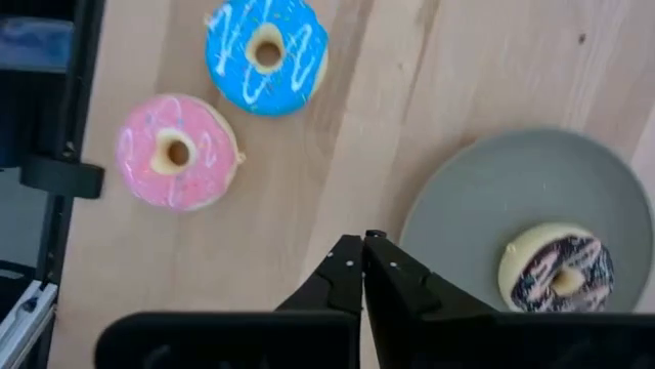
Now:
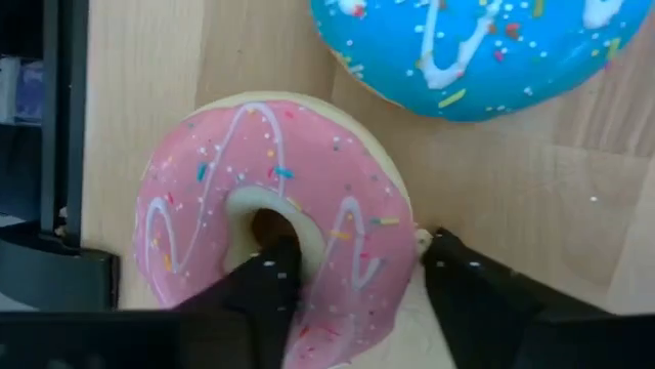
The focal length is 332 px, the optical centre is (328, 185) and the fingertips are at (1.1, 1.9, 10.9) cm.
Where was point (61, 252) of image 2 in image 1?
[71, 164]
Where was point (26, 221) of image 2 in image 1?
[45, 151]
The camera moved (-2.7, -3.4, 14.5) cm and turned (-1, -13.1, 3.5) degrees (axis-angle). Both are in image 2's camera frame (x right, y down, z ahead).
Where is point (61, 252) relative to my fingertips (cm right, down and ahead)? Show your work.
In image 1: (71, 164)
Lens distortion: small
With the camera's turn undone = (71, 164) rotated by (1, 13.1, -3.5) degrees = (175, 173)
Shift in x = 175 − 61 = 114 px
Pixels from centre = 175 − 328 = -153 px
Depth = (focal length × move right − pixels from centre × move ahead) ÷ shift = (332 × (-2.7) − (-153) × 14.5) ÷ 114 = (-896.4 − (-2218.5)) ÷ 114 = 1322.1 ÷ 114 = 11.6 cm
Right of the camera ≈ -9.5 cm
Down from the camera ≈ 2.4 cm
Offset = (right, down, depth) − fingertips = (-9.5, 2.4, 11.6) − (1.1, 1.9, 10.9) = (-10.6, 0.5, 0.7) cm
Between the fingers? no
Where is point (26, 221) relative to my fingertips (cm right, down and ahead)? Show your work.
In image 1: (45, 151)
Lens distortion: small
With the camera's turn undone = (45, 151) rotated by (1, 13.1, -3.5) degrees = (155, 163)
Shift in x = 155 − 26 = 129 px
Pixels from centre = 155 − 328 = -173 px
Depth = (focal length × move right − pixels from centre × move ahead) ÷ shift = (332 × (-2.7) − (-173) × 14.5) ÷ 129 = (-896.4 − (-2508.5)) ÷ 129 = 1612.1 ÷ 129 = 12.5 cm
Right of the camera ≈ -11.6 cm
Down from the camera ≈ 1.4 cm
Offset = (right, down, depth) − fingertips = (-11.6, 1.4, 12.5) − (1.1, 1.9, 10.9) = (-12.7, -0.5, 1.6) cm
Between the fingers? no
